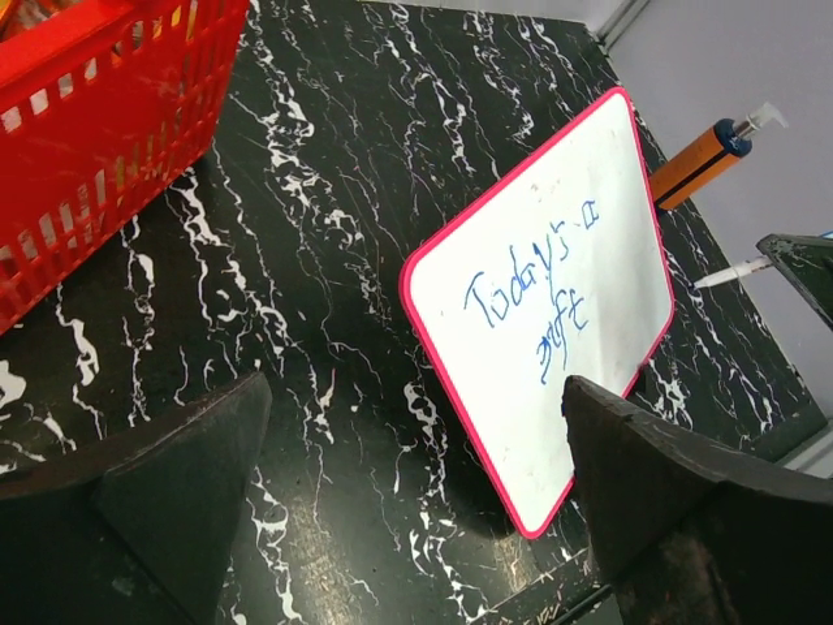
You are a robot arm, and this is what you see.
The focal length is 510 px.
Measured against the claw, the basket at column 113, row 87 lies left.
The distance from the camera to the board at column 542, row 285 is 0.415 m.
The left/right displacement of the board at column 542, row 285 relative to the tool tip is 0.102 m to the right.
